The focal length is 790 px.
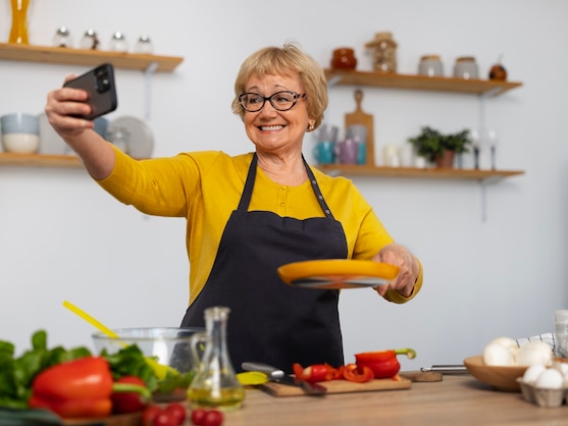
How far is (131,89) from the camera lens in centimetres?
370

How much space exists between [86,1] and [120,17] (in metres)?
0.17

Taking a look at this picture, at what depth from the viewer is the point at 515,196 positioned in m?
4.36

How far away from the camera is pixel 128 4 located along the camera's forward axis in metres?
3.73

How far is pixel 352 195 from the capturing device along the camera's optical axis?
232 centimetres

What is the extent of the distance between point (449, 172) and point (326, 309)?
2.08 metres

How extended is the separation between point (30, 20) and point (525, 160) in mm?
2689

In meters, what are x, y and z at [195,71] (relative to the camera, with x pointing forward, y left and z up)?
(3.82, 0.43, 0.68)

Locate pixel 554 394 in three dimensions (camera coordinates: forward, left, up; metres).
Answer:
(1.42, -0.49, -0.33)

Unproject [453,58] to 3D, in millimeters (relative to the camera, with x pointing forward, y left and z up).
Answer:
(4274, -919, 838)

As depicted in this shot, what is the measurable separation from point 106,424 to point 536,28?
3.99 metres

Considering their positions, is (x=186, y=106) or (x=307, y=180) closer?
(x=307, y=180)

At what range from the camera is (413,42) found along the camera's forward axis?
165 inches

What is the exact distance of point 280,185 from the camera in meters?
2.24

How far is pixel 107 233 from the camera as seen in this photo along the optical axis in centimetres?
366

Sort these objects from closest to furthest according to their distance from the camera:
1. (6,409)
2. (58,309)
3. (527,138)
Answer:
(6,409), (58,309), (527,138)

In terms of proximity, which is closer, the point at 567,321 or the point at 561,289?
the point at 567,321

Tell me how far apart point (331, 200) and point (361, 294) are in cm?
184

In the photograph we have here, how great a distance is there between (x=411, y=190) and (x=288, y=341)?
2261mm

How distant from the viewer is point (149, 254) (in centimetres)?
372

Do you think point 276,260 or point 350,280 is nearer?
point 350,280

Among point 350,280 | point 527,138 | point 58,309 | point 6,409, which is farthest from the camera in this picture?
point 527,138

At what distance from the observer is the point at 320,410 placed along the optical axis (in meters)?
1.37
